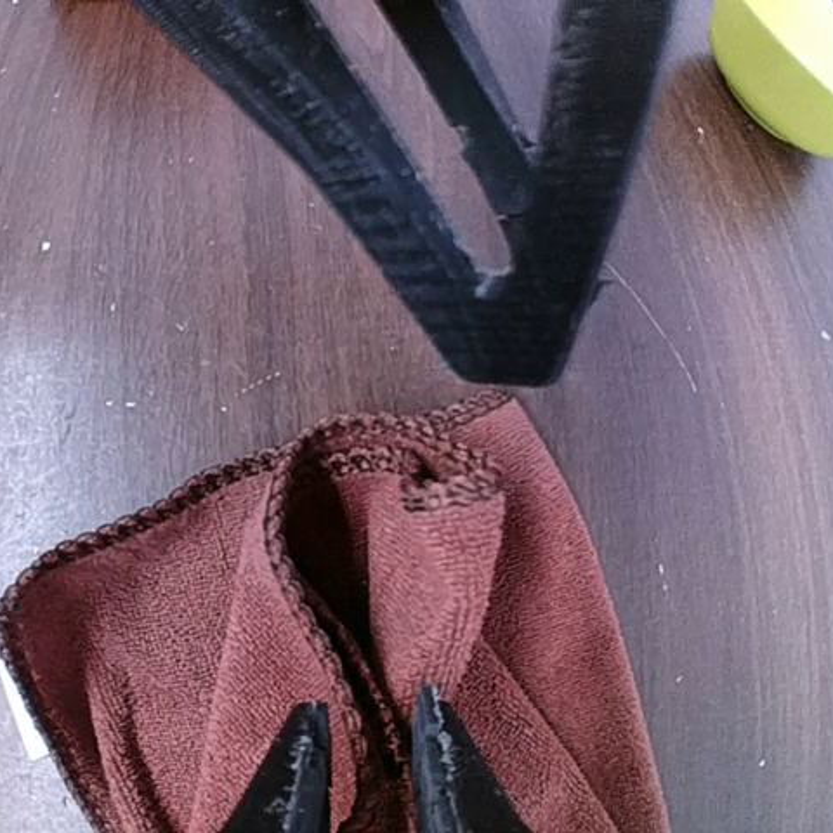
Gripper frame: the cloth located at 373,559's up/down offset from the tool axis? Use inches. Format: JSON Count up as positive. Answer: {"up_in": 0.5}
What's the along-axis gap between the gripper tips and the cloth located at 373,559? Use inches. Format: JSON Answer: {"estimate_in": 1.3}
